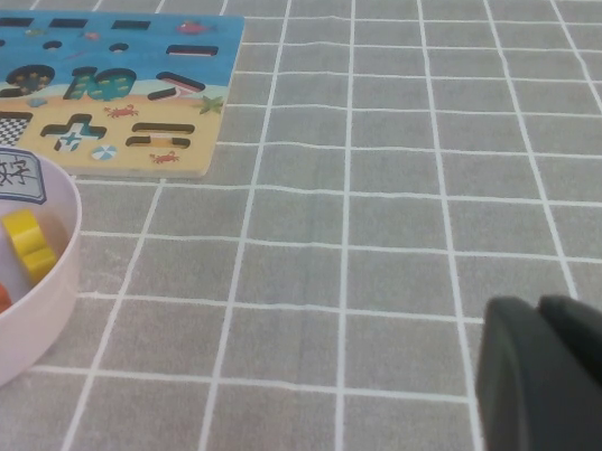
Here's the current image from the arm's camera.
(1) Tell me the distance from the camera to the spot at (416, 148).
Solution: 37 cm
(2) how far is the spot at (230, 326) from the spot at (71, 101) in real life
Solution: 20 cm
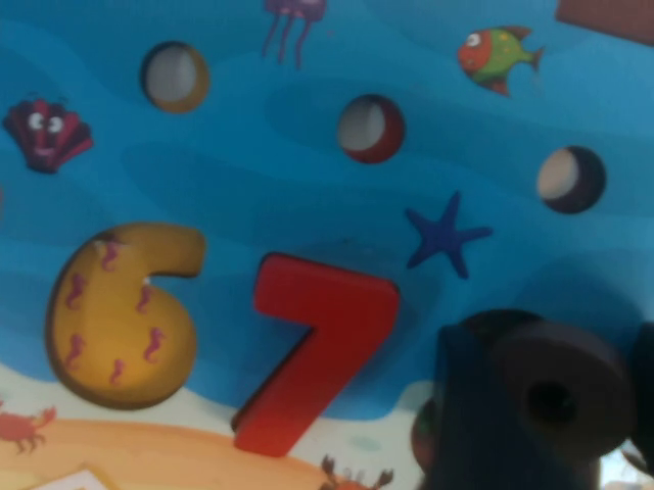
(3) Tell me the distance from the camera to the spot at (650, 189).
Solution: 12 cm
(4) how far is the spot at (479, 249) from the spot at (276, 200) in real life
Solution: 4 cm
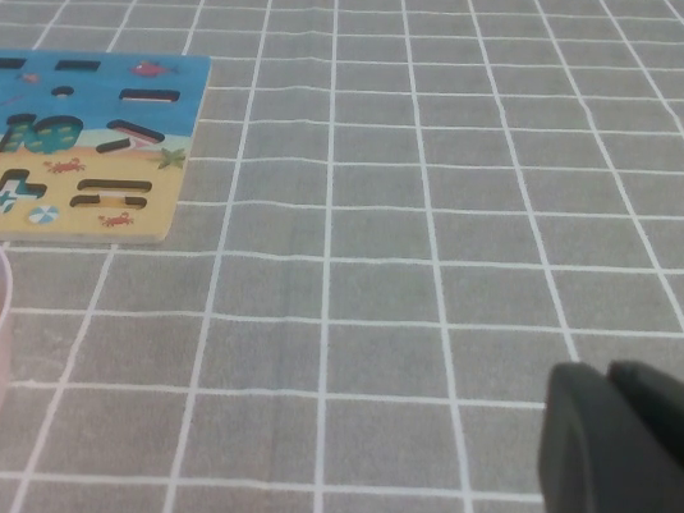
(5) Tell me the distance from the camera to the spot at (505, 305).
Solution: 32 cm
(6) how far is the spot at (391, 1) from the spot at (198, 347) in real life
Solution: 36 cm
